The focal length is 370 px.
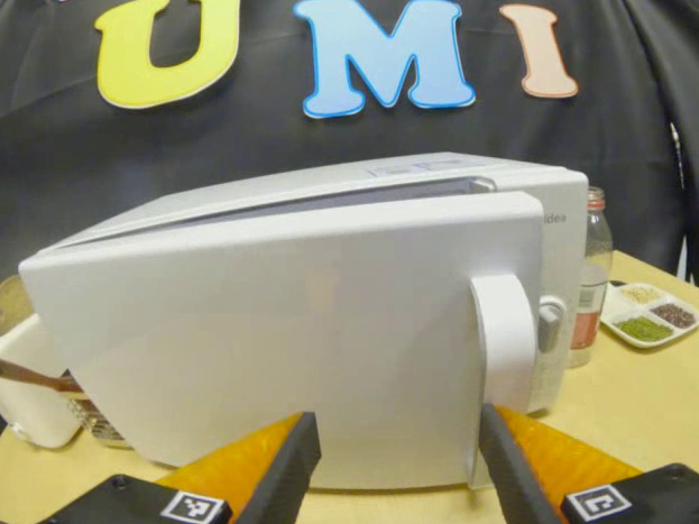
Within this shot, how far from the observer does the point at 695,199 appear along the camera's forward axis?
625 mm

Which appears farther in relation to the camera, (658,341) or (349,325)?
(658,341)

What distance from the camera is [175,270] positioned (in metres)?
0.172

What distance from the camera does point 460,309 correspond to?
16.5 centimetres

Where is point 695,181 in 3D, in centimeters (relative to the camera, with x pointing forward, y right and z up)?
(60.7, 92.7, 25.2)

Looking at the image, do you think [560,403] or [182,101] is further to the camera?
[182,101]

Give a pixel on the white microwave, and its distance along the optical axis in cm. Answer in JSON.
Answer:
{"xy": [462, 182], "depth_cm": 21.9}

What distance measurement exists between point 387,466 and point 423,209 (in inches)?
8.53

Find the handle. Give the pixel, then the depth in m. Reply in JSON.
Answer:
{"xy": [504, 341], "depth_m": 0.135}

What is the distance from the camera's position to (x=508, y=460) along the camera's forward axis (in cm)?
9.4

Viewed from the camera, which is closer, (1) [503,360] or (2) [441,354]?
(1) [503,360]

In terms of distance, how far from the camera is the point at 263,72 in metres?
0.576

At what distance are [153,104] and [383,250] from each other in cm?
63.8

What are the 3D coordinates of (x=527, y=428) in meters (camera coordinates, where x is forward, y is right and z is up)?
(0.112, 0.066, -0.074)

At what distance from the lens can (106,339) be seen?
0.670ft

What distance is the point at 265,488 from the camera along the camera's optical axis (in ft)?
0.284

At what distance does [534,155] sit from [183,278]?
2.528 feet

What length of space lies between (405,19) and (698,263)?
1.080 meters

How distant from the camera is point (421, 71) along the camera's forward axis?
62.4cm

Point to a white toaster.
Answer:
(14,394)
